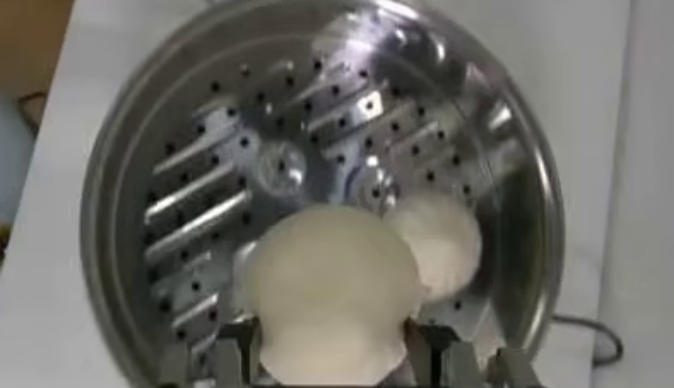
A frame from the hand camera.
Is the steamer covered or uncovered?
It's uncovered.
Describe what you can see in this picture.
A round, shiny metal steamer with holes in its base sits on a white surface, seen from above. Two pale, rounded bun-like items are in view over it, the nearer one between the dark jaws of a gripper at the bottom edge. A dark cord or wire loop shows at the right.
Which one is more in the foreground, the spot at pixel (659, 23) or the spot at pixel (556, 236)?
the spot at pixel (556, 236)
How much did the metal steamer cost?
The photo doesn't show what it cost, so I can't tell.
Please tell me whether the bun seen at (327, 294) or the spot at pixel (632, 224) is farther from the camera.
the spot at pixel (632, 224)
